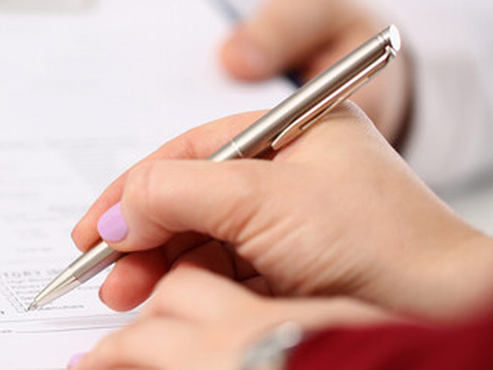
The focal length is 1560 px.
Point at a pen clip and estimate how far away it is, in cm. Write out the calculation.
Pixel: (328, 104)
Opposite edges: (271, 147), (395, 51)
Apparent size = sqrt((395 - 271)**2 + (147 - 51)**2) = 157 px
Actual size ~ 4.0 cm
Distance from the camera = focal length * actual size / apparent size = 1560 * 4.0 / 157 = 39.7 cm
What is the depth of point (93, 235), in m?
0.410
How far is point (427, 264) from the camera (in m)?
0.379
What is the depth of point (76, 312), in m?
0.434
